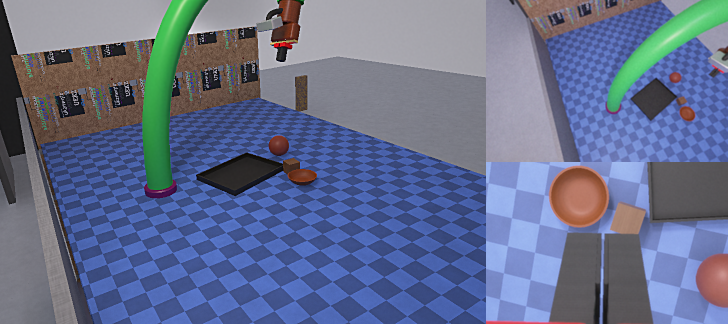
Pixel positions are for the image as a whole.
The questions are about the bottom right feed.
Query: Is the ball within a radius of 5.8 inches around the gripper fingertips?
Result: No
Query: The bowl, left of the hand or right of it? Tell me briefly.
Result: Hmm, left.
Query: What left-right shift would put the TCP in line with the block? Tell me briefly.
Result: From here, 1.1 inches to the right.
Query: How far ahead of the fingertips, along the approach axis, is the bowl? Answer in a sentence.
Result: That'd be 12.0 inches.
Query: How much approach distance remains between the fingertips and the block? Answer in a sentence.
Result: I'd say 10.1 inches.
